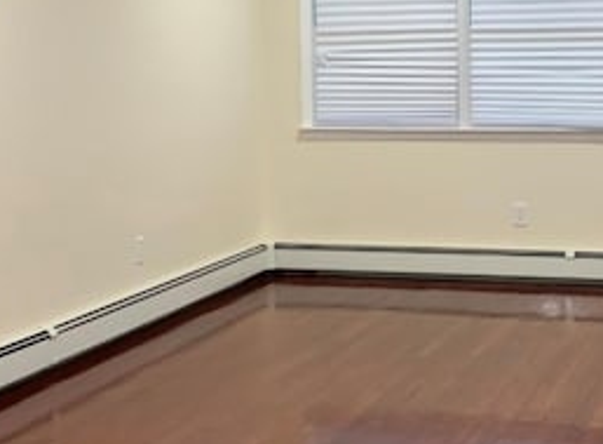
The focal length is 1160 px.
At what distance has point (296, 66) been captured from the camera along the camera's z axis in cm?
712

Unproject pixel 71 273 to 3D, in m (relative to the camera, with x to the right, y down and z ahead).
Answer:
(-1.00, 0.22, 5.38)

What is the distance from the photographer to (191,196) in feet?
20.9

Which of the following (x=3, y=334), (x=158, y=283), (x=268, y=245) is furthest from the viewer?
(x=268, y=245)

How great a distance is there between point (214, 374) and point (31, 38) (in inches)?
63.1

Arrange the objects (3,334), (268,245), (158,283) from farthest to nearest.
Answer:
1. (268,245)
2. (158,283)
3. (3,334)

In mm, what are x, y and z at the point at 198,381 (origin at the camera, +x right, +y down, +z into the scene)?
(-416, 655, 5006)

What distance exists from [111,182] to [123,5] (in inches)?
33.2

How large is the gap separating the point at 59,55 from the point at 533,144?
278cm

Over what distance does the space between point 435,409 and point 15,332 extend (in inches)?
70.3

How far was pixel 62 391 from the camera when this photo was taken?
497 cm

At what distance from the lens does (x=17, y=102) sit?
16.3 feet

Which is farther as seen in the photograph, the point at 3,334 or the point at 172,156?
the point at 172,156

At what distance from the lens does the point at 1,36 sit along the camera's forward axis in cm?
484

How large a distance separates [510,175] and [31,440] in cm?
333

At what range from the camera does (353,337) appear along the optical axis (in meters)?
5.62

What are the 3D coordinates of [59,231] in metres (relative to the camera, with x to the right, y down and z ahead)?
(-1.04, 0.03, 5.28)

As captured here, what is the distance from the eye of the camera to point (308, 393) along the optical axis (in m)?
4.75

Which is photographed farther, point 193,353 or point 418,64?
point 418,64

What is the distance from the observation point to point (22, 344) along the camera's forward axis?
504 centimetres

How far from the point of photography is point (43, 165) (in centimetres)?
515

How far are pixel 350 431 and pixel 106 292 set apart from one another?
180cm
